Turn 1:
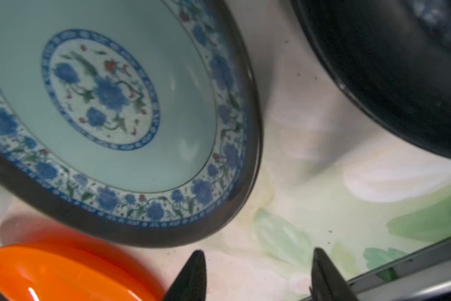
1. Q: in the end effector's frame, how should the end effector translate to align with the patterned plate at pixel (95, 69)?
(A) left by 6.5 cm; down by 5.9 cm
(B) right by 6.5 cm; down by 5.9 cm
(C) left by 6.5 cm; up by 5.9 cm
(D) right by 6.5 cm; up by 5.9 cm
C
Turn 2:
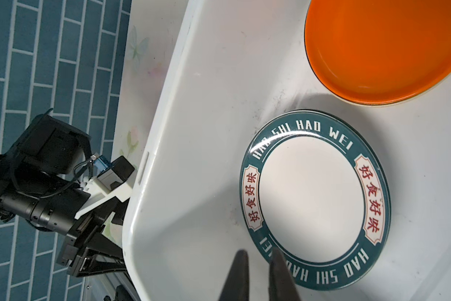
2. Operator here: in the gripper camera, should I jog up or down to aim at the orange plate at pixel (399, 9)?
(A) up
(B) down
A
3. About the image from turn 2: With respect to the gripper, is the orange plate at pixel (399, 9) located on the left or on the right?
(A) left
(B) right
B
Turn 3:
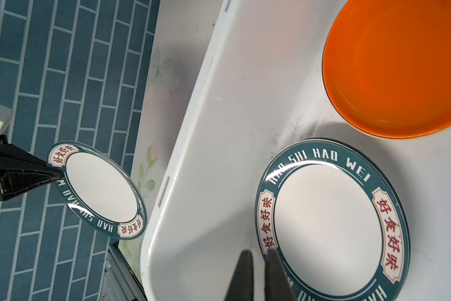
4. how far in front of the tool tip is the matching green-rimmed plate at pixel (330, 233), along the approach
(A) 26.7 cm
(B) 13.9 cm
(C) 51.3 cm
B
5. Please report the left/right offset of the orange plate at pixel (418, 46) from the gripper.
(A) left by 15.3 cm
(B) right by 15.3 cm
B
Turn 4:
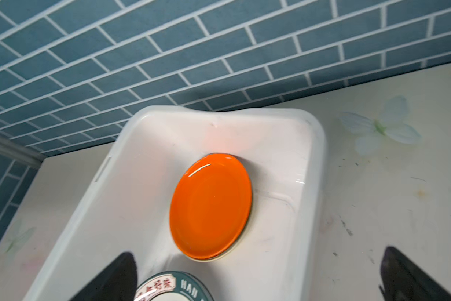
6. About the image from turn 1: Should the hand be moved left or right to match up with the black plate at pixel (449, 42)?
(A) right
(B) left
A
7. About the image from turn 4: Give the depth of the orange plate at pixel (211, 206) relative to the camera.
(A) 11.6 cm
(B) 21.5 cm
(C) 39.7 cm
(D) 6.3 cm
C
